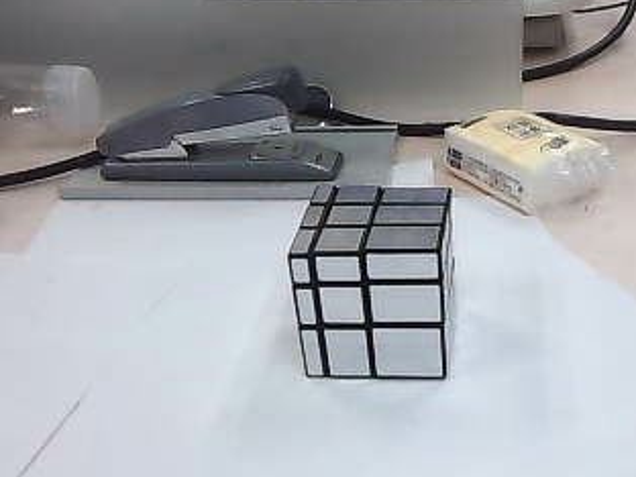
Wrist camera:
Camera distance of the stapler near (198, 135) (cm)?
The stapler near (198, 135) sits about 51.4 centimetres away.
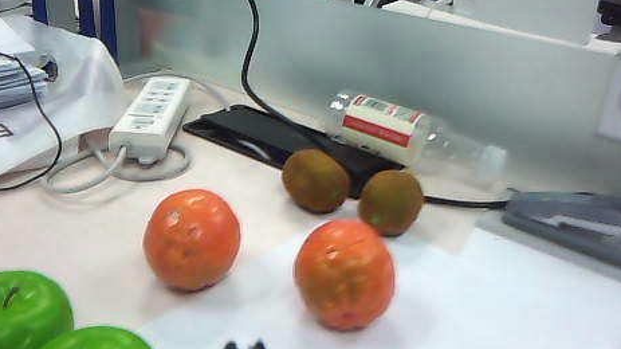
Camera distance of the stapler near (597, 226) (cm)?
The stapler near (597, 226) sits about 54.6 centimetres away.
